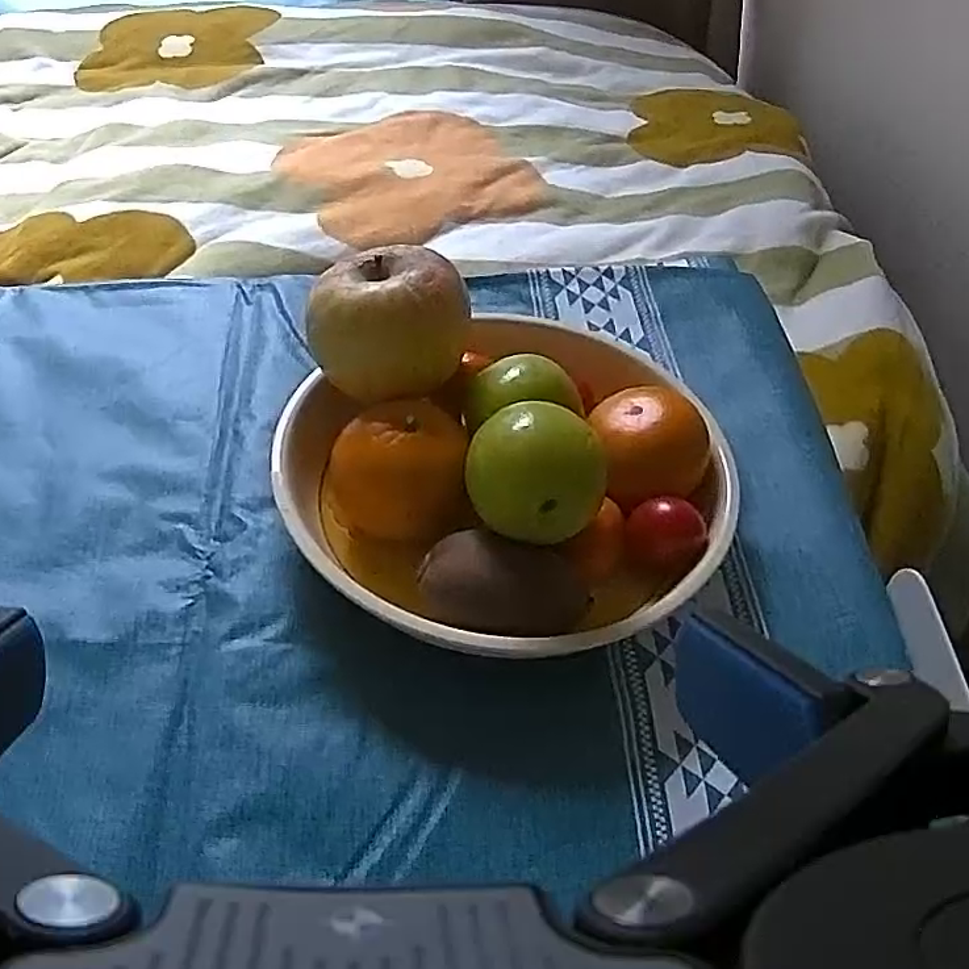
A gripper closing on the kiwi located at (x=505, y=584) needs an opening of about three centimetres.
Comparing the blue cloth located at (x=78, y=472) with the kiwi located at (x=505, y=584), the nearer to the camera is the kiwi.
The distance from the camera to the small red fruit located at (x=665, y=531) comes out to thirty-eight centimetres.
In camera coordinates, the yellow-green apple located at (x=389, y=321) has a depth of forty-one centimetres.
